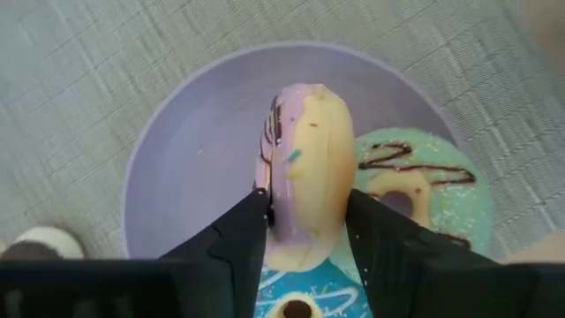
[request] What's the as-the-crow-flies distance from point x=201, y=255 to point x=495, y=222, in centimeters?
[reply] 19.1cm
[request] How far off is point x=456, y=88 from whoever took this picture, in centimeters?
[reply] 17.5cm
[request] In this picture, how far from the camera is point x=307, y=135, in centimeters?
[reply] 9.6cm
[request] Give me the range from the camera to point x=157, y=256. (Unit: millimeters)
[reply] 178mm
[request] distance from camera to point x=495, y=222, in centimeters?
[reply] 17.7cm
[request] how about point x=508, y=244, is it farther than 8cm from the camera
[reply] yes
